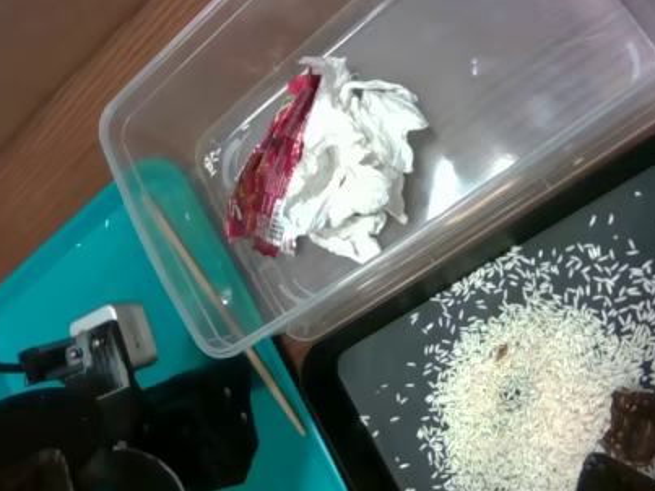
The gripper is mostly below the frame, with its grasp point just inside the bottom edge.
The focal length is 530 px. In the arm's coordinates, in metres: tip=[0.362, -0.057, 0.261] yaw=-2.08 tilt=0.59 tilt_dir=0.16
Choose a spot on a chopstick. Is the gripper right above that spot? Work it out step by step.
Chopstick: at (150, 205)
Where the gripper would land: (480, 350)
Offset right in the picture ≈ -0.193 m
Offset up in the picture ≈ 0.091 m
Picture right, in the arm's axes = (cos(yaw), sin(yaw)) = (cos(-2.08), sin(-2.08)) = (-0.487, -0.873)
Picture up, in the arm's axes = (-sin(yaw), cos(yaw)) = (0.873, -0.487)
Move = offset right × picture right + offset up × picture up = -0.193 × (-0.487, -0.873) + 0.091 × (0.873, -0.487) = (0.173, 0.124) m
Target = tip + move = (0.362, -0.057) + (0.173, 0.124) = (0.535, 0.067) m
Length of the move = √(0.173² + 0.124²) = 0.213 m
Lined up (within 0.02 m)? 0.213 ≥ 0.02, so no
